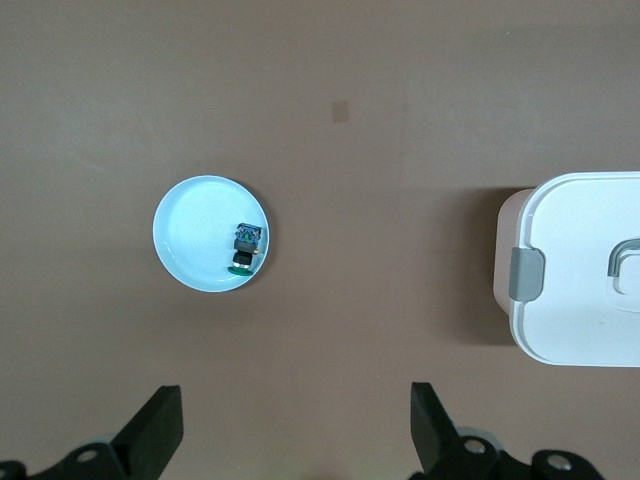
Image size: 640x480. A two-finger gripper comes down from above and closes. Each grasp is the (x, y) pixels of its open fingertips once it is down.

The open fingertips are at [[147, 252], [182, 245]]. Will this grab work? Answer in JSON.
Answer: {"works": true}

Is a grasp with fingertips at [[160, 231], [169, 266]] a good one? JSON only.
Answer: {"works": false, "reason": "too_narrow"}

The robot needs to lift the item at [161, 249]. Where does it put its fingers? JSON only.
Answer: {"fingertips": [[228, 250], [278, 245]]}

